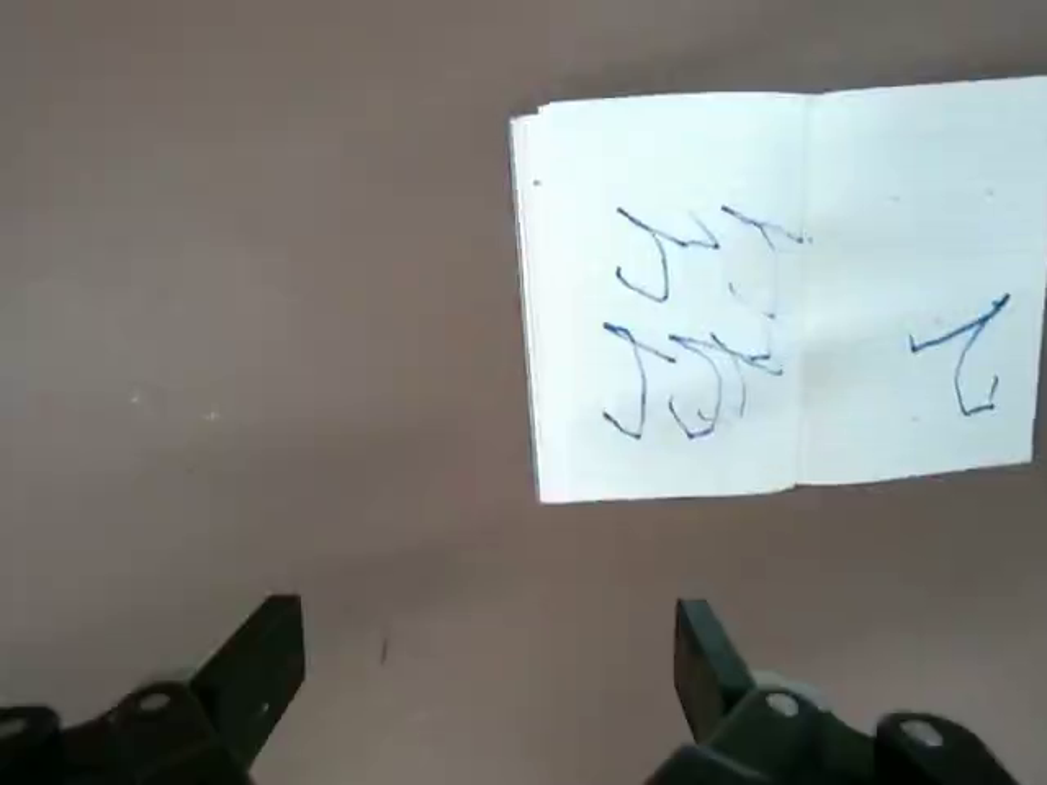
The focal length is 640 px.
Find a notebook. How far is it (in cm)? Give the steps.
Pixel: (782, 290)
Edges: (777, 93), (797, 483)
Size in pixels = sqrt((797 - 777)**2 + (483 - 93)**2) = 391 px
Actual size ~ 20.8 cm
Distance = focal length * actual size / size in pixels = 640 * 20.8 / 391 = 34.0 cm
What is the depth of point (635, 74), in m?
0.320
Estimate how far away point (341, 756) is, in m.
0.408
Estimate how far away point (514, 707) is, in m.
0.399
